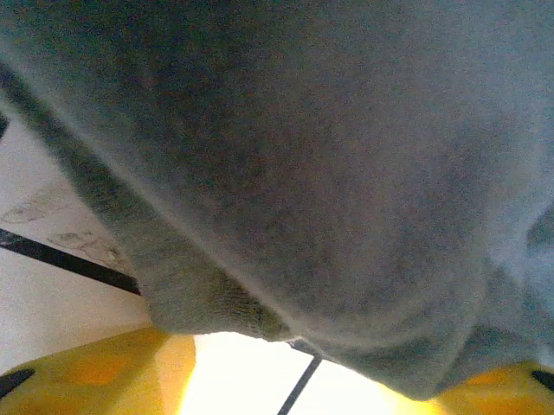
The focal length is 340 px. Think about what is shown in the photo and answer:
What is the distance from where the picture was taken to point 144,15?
66mm

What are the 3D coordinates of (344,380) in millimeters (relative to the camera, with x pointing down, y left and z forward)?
(57, -23, 113)

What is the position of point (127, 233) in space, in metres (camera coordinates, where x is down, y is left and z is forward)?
(0.005, 0.032, 0.075)

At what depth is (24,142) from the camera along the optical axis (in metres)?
0.068

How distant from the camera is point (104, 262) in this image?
0.079 meters

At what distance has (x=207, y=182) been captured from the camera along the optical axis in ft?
0.241

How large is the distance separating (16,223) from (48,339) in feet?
0.092

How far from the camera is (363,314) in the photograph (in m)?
0.078

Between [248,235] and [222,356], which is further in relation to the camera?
[222,356]

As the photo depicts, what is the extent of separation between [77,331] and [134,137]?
0.048m

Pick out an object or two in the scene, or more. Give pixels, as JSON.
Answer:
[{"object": "grey fabric", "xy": [303, 156]}]

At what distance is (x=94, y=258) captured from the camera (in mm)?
78

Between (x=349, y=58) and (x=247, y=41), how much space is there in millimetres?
23

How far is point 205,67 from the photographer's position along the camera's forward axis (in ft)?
0.230

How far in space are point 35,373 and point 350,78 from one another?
0.284ft

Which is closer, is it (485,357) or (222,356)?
(485,357)

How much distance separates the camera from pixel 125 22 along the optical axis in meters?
0.064
